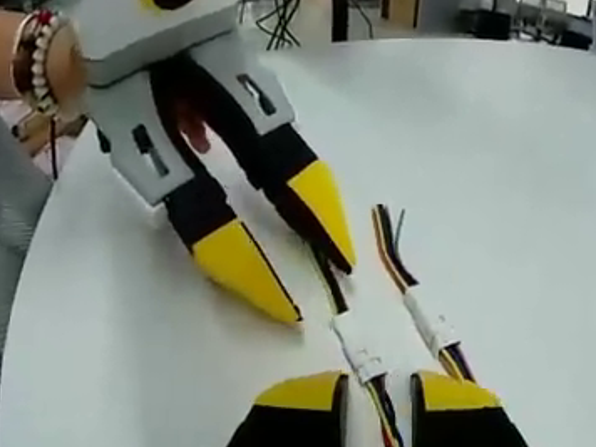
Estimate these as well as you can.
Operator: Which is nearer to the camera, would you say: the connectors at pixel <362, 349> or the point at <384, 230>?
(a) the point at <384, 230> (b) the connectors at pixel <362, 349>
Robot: b
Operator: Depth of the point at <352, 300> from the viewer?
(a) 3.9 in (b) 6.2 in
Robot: b
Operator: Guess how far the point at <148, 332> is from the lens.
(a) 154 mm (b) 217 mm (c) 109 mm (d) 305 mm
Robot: a
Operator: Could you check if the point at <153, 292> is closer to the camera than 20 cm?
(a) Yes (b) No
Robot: a
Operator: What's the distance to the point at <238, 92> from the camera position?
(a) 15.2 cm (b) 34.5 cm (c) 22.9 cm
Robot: a
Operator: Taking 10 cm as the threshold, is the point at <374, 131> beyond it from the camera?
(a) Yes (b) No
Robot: a
